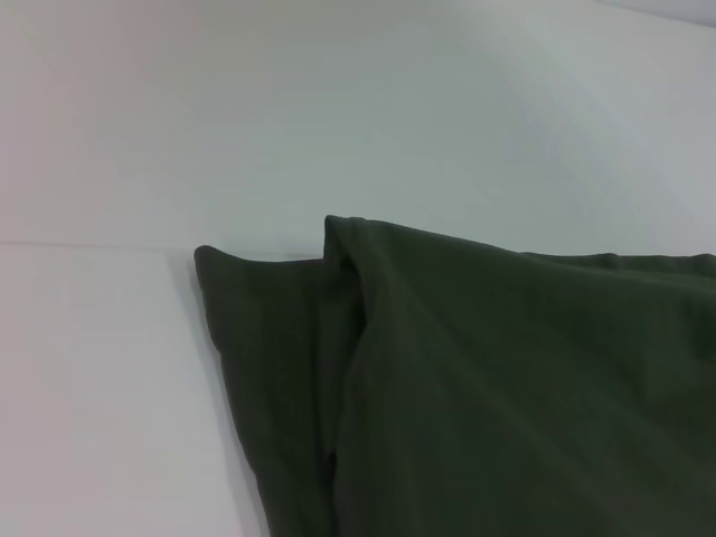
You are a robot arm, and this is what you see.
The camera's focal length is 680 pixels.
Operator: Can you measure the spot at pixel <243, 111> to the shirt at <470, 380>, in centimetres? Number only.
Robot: 25.3
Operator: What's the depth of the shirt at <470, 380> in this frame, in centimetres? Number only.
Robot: 32.0
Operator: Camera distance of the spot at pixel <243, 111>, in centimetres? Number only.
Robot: 46.6
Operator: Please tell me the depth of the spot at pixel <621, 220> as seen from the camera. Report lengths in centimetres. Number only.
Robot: 49.2
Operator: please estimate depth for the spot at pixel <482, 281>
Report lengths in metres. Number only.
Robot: 0.356
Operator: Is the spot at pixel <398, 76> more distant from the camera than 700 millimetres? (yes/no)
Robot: no
